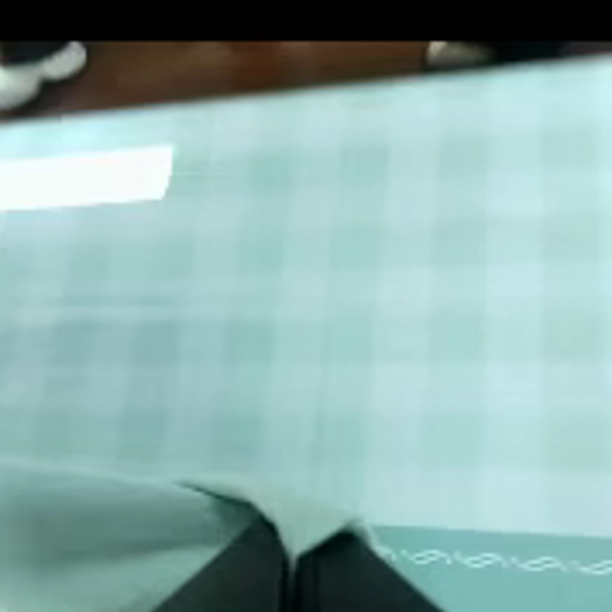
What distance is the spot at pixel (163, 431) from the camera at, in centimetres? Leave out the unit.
62.7
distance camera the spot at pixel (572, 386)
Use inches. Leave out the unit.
21.9
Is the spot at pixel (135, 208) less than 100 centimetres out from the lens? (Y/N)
Y
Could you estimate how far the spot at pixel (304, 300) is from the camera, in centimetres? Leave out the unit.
65.0
